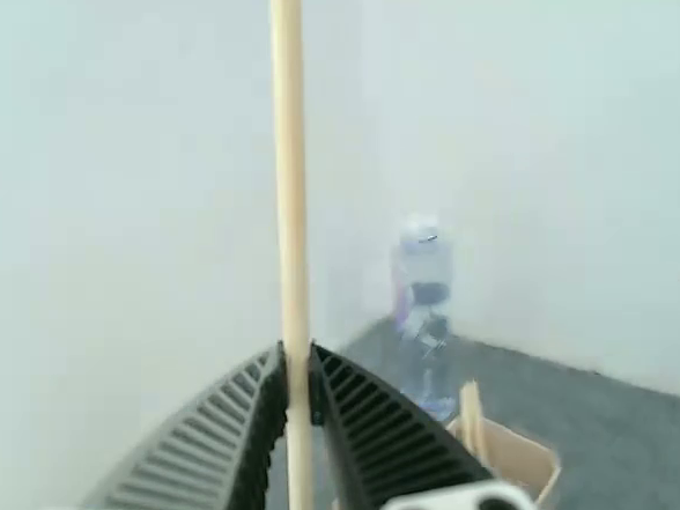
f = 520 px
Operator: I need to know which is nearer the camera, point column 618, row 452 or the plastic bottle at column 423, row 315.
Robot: I'd say point column 618, row 452.
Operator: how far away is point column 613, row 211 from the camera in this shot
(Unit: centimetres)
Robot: It's roughly 58.7 centimetres from the lens.
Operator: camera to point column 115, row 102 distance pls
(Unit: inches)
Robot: Somewhere near 19.3 inches.
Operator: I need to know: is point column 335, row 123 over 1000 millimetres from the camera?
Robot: no
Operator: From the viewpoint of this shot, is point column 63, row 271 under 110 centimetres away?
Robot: yes
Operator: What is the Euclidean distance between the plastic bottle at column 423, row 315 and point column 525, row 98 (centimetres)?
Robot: approx 27.5 centimetres
